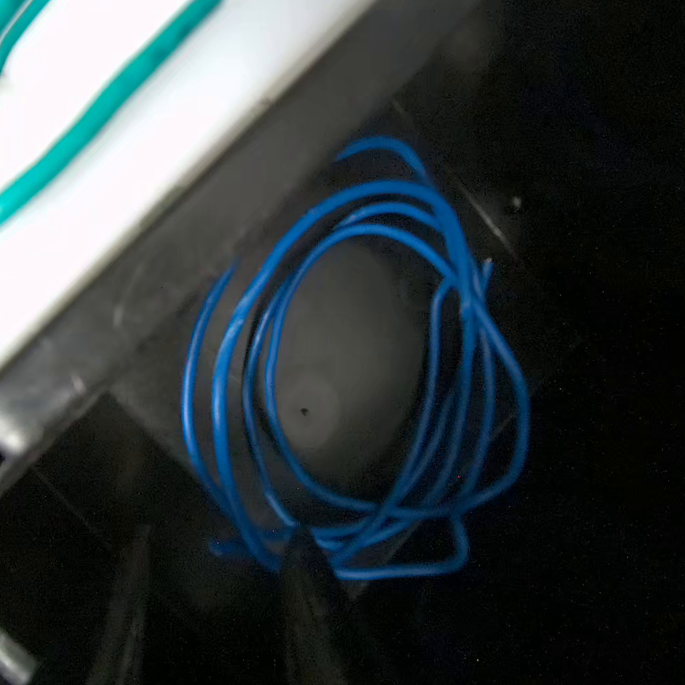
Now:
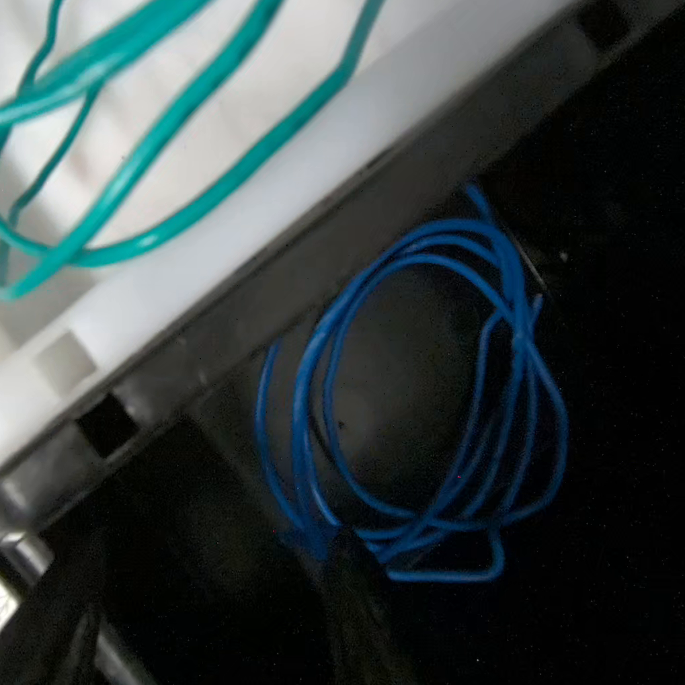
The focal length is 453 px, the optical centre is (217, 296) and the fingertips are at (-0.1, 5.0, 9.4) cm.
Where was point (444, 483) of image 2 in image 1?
[405, 469]
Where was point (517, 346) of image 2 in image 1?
[466, 315]
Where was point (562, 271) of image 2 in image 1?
[518, 219]
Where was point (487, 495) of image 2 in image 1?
[448, 478]
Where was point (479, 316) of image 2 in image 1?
[429, 286]
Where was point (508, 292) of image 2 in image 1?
[454, 258]
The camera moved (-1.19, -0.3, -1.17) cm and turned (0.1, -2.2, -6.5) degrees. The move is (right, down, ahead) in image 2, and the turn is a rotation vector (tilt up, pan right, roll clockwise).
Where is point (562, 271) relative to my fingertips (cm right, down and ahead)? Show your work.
Match in image 1: (518, 219)
Lens distortion: small, but non-square pixels can throw off triangulation
Depth ~ 12.9 cm
Right of the camera = (x - centre x) * depth / focal length = (562 - 217) * 12.9 / 453 = 9.8 cm
Down from the camera = (y - centre y) * depth / focal length = (271 - 296) * 12.9 / 453 = -0.7 cm
From the fingertips = (right, down, depth) - fingertips = (9.8, -0.7, 12.9) - (-0.1, 5.0, 9.4) = (9.9, -5.7, 3.5) cm
Is that point where the fingertips would close? no
